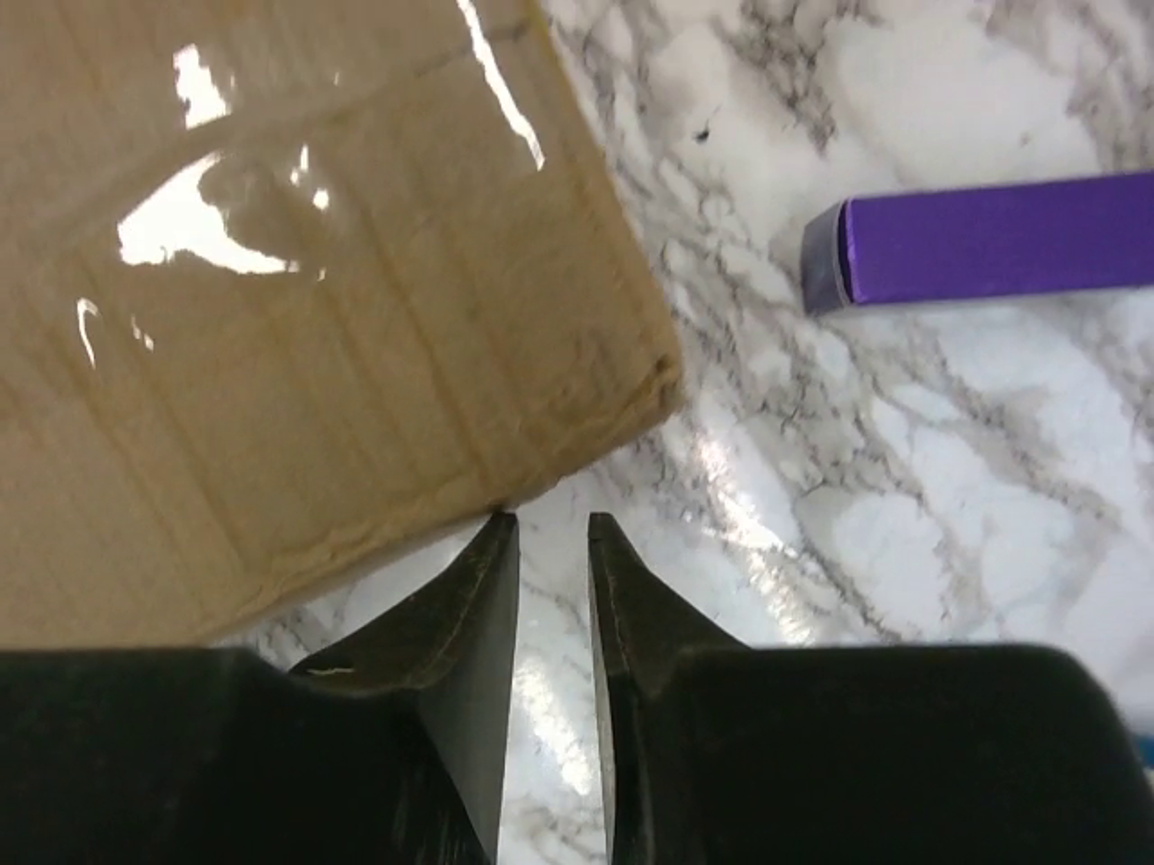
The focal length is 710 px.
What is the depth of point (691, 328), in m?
0.299
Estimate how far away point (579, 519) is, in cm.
30.7
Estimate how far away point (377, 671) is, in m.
0.074
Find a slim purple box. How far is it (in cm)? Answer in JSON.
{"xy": [983, 244], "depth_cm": 24.4}
